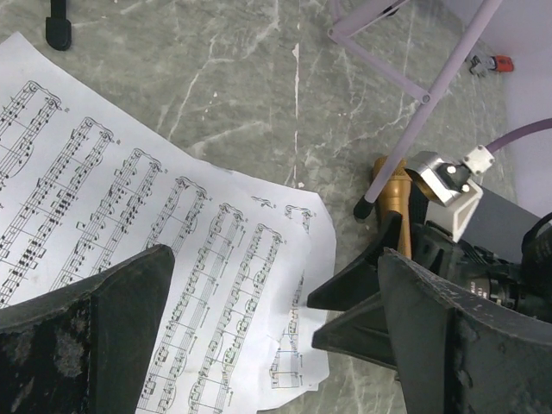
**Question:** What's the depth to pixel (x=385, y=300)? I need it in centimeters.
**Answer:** 13.7 cm or so.

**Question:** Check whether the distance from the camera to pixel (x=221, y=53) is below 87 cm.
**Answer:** Yes

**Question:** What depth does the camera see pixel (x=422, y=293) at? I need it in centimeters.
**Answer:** 9.9 cm from the camera.

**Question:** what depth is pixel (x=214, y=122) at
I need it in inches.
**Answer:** Its depth is about 14.1 in.

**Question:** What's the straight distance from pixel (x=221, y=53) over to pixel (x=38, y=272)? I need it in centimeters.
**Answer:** Somewhere around 25.6 cm.

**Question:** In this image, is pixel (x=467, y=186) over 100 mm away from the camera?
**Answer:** Yes

